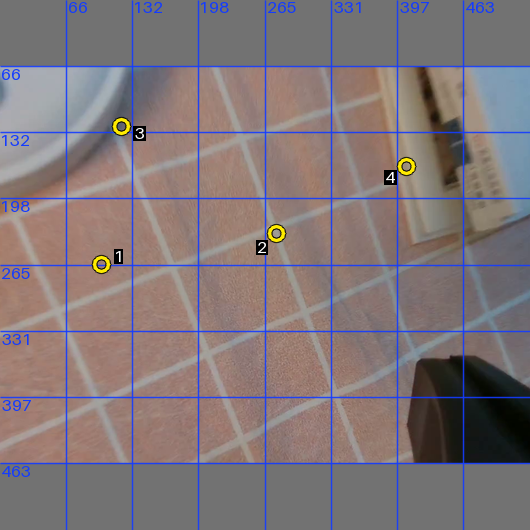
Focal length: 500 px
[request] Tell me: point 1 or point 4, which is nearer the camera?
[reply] Point 1
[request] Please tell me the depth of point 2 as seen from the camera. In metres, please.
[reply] 0.22 m
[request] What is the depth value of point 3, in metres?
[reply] 0.20 m
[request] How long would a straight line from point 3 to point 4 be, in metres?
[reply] 0.13 m
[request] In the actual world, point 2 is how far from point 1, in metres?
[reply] 0.08 m
